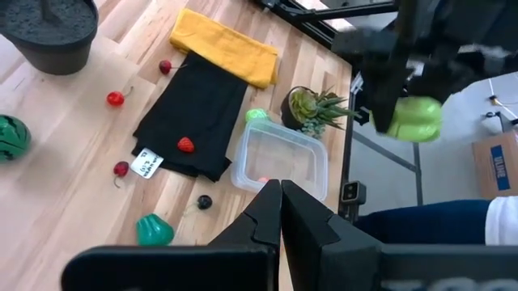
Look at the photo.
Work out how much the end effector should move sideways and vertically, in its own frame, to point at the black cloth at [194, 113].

It's 5 inches left and 2 inches down.

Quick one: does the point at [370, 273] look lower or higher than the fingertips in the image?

In the image, the point at [370, 273] appears lower than the fingertips.

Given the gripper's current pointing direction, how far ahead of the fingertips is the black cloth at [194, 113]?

15 inches more.

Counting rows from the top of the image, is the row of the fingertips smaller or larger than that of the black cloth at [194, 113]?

The row number is larger for the fingertips.

